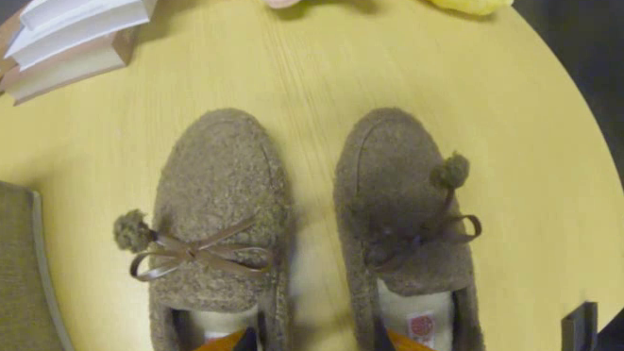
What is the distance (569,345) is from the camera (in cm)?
19.2

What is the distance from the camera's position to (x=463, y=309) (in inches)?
5.99

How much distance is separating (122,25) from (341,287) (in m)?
0.335

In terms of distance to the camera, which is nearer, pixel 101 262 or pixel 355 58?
pixel 101 262

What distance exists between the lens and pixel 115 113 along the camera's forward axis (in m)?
0.240

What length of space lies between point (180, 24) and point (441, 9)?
1.078 feet

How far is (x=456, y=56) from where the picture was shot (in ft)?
1.011

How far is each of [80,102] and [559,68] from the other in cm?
63.2

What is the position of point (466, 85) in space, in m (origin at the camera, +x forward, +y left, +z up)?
(0.292, -0.163, 0.118)

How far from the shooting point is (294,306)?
0.660 feet

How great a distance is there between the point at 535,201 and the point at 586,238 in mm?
105

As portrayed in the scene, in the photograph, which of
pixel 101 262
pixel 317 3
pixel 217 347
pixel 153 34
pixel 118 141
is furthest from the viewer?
pixel 317 3

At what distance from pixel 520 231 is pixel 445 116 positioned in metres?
0.146

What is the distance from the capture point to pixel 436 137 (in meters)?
0.263

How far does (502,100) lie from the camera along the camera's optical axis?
0.293 meters

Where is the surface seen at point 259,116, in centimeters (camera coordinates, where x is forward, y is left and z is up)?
(25.1, 4.4, 5.7)

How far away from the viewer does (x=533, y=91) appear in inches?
12.17

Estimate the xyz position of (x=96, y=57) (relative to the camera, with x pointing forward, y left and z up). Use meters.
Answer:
(0.228, 0.211, 0.144)

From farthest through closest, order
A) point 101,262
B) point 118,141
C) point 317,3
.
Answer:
point 317,3 > point 118,141 > point 101,262

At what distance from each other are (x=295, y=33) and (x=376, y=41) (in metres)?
0.085

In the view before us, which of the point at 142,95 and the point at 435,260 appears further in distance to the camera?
the point at 142,95

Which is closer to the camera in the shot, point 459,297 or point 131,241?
point 131,241

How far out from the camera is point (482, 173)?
0.841 ft
